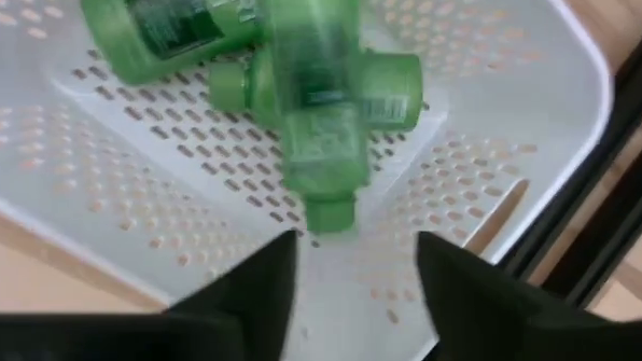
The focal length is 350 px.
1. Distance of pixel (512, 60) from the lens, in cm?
13.5 cm, roughly.
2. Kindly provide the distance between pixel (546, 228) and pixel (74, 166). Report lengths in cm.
They're about 24.5 cm apart.
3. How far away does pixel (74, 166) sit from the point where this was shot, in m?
It's 0.122 m away.
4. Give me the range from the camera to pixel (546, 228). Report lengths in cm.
About 21.1 cm from the camera.
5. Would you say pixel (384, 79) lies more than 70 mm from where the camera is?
yes
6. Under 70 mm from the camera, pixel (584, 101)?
no
